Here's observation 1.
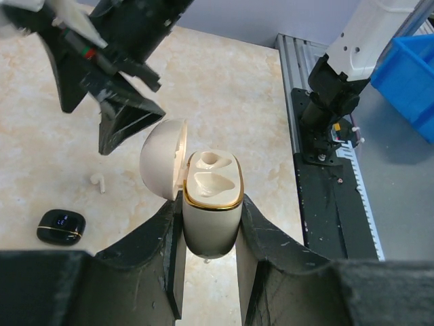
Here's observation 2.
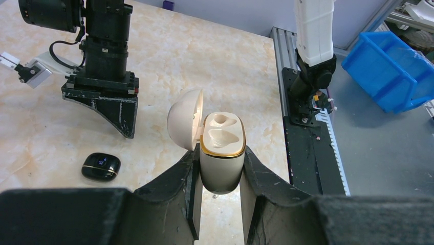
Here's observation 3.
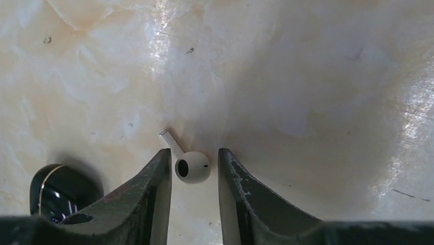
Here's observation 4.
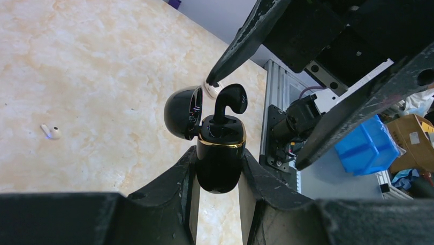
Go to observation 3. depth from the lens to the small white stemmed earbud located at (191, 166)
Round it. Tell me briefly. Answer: Its depth is about 0.15 metres.
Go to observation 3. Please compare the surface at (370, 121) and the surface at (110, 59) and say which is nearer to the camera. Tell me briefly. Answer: The surface at (370, 121), it seems.
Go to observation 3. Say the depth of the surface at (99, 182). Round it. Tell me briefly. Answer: 0.19 metres or so.
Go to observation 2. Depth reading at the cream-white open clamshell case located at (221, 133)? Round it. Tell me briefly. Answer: Approximately 0.12 metres.
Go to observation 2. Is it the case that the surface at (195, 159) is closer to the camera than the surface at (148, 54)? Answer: Yep.
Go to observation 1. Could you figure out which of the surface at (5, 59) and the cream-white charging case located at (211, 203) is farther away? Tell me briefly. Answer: The surface at (5, 59) is deeper.
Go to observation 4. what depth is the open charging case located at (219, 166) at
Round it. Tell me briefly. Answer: Its depth is about 0.12 metres.
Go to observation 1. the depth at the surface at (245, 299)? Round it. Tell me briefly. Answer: The camera is 0.09 metres from the surface at (245, 299).
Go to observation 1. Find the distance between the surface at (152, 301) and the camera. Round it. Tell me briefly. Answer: About 0.06 metres from the camera.
